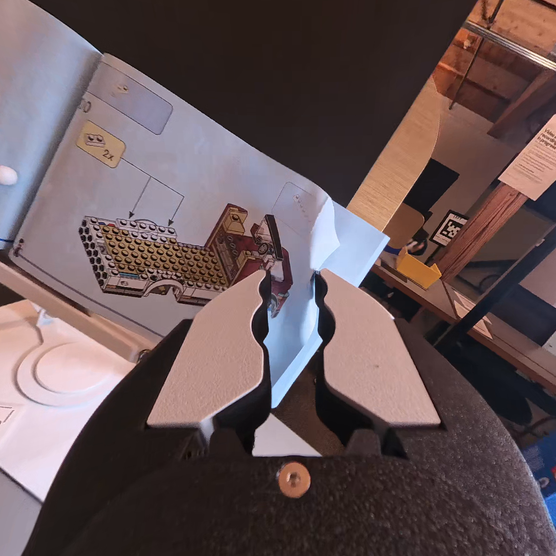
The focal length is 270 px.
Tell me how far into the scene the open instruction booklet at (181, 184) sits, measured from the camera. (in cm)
15.5 centimeters
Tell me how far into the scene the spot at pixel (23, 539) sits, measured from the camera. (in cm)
18.8 centimeters
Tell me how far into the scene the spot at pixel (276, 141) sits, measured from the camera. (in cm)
15.2 centimeters
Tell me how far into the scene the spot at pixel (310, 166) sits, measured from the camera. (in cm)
15.2 centimeters
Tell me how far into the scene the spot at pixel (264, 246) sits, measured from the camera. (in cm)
15.4 centimeters
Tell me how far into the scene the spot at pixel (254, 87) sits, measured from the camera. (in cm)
15.2 centimeters
